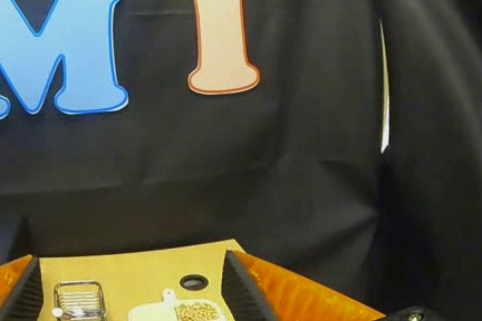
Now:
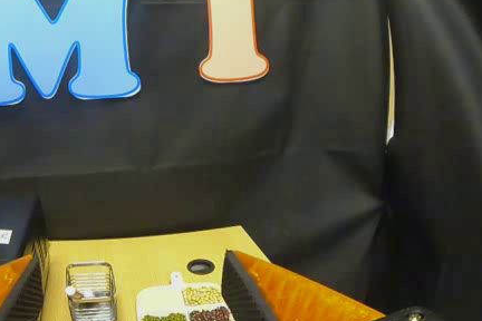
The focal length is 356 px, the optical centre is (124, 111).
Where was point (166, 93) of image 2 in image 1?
[154, 106]
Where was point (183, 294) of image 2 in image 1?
[176, 311]
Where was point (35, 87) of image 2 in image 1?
[20, 102]
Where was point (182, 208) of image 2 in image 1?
[173, 223]
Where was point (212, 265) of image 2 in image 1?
[206, 280]
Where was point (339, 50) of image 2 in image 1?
[331, 58]
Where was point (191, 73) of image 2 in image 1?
[179, 85]
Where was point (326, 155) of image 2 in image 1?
[319, 165]
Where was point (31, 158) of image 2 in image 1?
[18, 174]
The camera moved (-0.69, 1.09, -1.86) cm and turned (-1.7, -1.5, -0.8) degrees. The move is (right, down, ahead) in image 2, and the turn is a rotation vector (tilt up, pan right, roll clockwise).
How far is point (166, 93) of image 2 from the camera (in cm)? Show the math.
In image 1: (154, 106)
Lens distortion: small
Corrected for the turn = (154, 106) rotated by (1.7, 1.5, 0.8) degrees = (164, 96)
Parallax in y = 96 − 93 = 3 px, too small to triangulate
Depth by eye ≈ 72.4 cm
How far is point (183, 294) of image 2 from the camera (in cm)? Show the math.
In image 1: (176, 311)
Lens distortion: too large to triangulate
Depth by eye ≈ 52.4 cm
